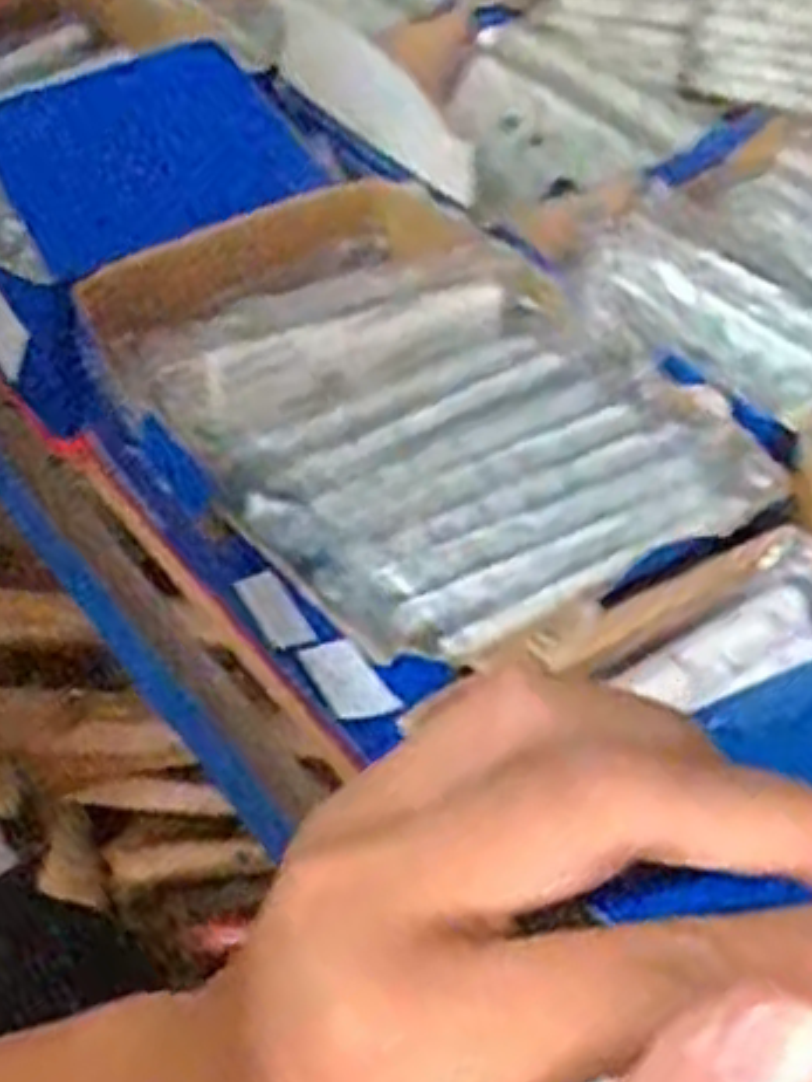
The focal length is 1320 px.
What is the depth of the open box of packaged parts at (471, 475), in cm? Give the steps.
Edge pixels: (76, 293), (781, 497)
Real size: about 25.6 cm
Size in pixels = sqrt((781 - 76)^2 + (497 - 293)^2) = 734 px
Depth = focal length * real size / size in pixels = 1320 * 25.6 / 734 = 46.0 cm
